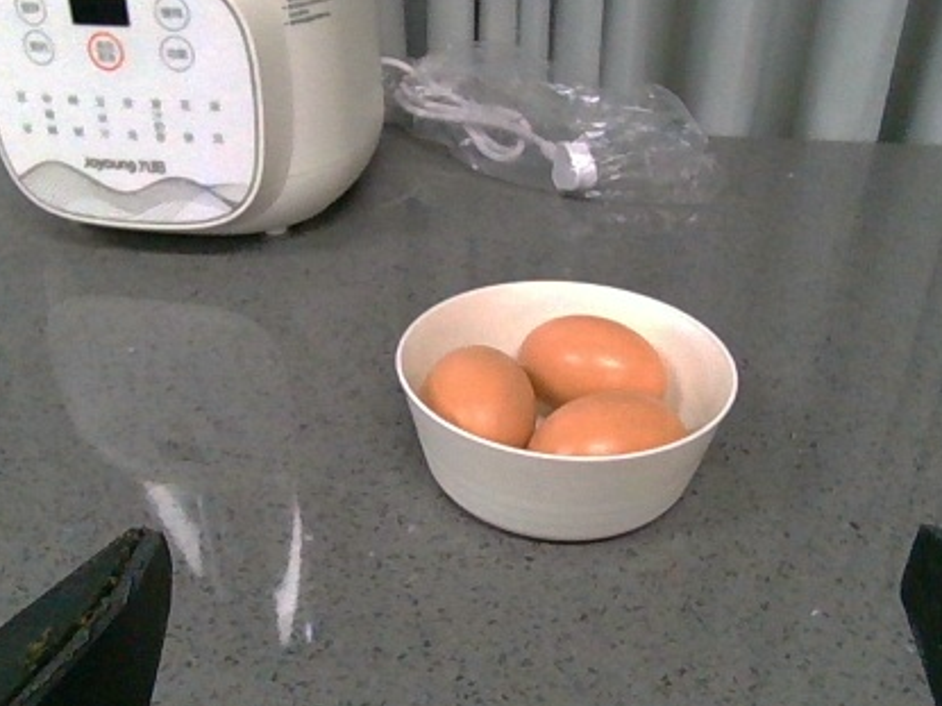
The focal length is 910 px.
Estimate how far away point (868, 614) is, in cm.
27.6
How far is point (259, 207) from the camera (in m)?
0.475
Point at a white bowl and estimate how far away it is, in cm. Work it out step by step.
Pixel: (552, 498)
Endpoints: (409, 410), (727, 410)
Size in the image = 727 - 409 = 318 px
Physical size: about 10.6 cm
Depth = focal length * physical size / size in the image = 910 * 10.6 / 318 = 30.3 cm
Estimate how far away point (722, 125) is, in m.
0.710
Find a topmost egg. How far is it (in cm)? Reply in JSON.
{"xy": [573, 357], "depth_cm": 33.2}
